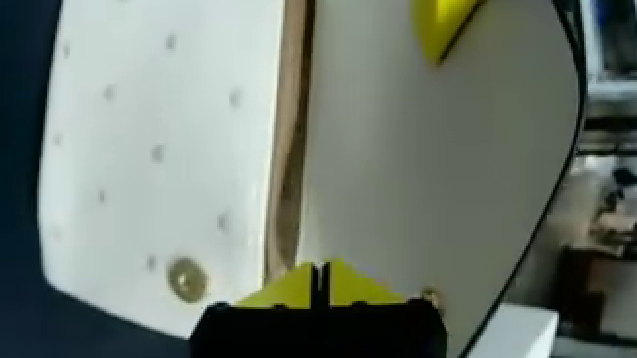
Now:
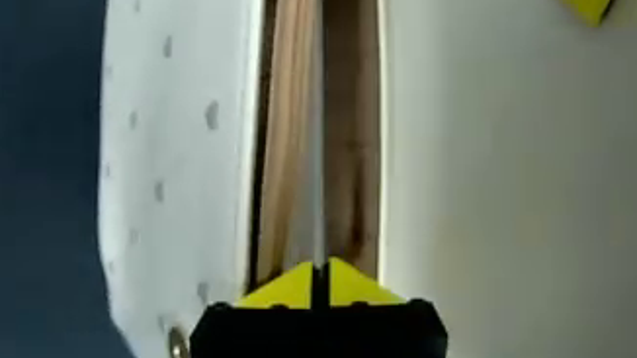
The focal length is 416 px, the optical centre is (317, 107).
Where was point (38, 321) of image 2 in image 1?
[35, 291]
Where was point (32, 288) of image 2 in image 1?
[31, 261]
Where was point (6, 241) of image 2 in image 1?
[10, 220]
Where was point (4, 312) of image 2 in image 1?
[6, 284]
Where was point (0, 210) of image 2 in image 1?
[5, 193]
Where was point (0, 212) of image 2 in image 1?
[5, 194]
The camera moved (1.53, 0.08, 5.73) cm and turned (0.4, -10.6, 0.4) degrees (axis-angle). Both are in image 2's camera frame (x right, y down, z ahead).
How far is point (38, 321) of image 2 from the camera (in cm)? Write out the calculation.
Same point in image 1: (35, 291)
Lens distortion: too large to triangulate
Depth by eye ≈ 16.0 cm
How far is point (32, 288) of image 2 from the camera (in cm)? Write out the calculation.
Same point in image 1: (31, 261)
Lens distortion: too large to triangulate
Depth by eye ≈ 16.1 cm
